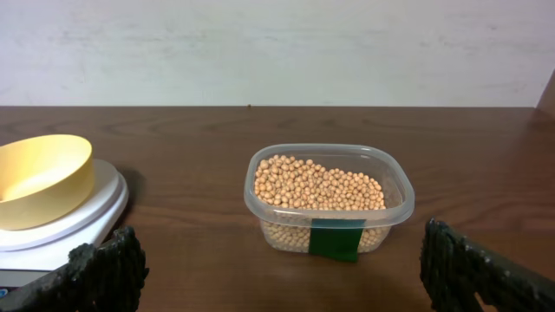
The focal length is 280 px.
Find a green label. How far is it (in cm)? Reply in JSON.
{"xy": [334, 242], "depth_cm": 26.6}
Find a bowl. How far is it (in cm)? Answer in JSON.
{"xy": [47, 177], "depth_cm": 32.6}
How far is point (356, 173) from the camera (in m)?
0.33
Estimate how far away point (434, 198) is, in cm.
36.4
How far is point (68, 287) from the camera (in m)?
0.07
